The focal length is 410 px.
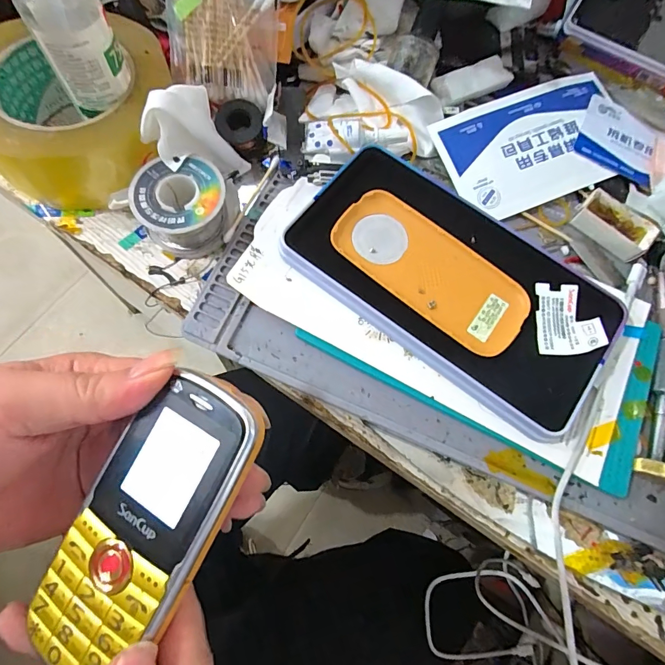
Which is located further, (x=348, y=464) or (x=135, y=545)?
(x=348, y=464)

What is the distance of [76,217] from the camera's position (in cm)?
25.9

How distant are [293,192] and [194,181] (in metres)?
0.061

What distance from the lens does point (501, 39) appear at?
32.9cm

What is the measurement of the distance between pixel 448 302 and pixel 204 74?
20.6cm

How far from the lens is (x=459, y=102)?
29.7cm

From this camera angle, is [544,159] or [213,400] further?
[544,159]

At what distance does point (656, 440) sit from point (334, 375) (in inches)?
7.05

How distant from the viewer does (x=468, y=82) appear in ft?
0.967

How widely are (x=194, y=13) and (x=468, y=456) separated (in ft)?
0.978

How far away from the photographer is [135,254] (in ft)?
0.835

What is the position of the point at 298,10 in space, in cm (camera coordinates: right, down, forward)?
(-2.3, -21.5, 27.3)

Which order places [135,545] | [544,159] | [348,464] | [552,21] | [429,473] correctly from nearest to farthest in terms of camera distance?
1. [135,545]
2. [429,473]
3. [544,159]
4. [552,21]
5. [348,464]

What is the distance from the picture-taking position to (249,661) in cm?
42.9

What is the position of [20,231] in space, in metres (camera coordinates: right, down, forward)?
(-0.844, -0.273, 1.108)

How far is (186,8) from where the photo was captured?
0.240 meters

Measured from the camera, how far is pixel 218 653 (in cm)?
43.3

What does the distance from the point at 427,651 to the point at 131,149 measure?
52.9cm

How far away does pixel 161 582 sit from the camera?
14.6 centimetres

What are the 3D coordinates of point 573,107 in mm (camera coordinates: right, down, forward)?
(174, -162, 295)

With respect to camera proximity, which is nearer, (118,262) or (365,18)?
(118,262)

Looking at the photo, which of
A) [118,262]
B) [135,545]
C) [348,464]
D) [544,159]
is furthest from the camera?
[348,464]

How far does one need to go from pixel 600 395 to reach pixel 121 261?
0.959 feet
